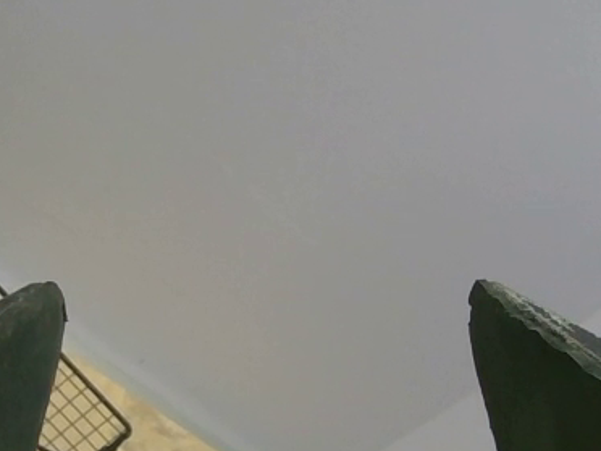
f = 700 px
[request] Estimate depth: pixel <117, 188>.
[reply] 24.7 inches.
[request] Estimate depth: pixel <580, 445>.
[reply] 4.3 inches.
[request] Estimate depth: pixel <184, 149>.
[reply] 24.1 inches.
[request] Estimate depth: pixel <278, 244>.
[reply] 26.1 inches.
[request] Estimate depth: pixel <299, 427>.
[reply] 30.8 inches.
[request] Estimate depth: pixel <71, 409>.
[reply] 25.0 inches.
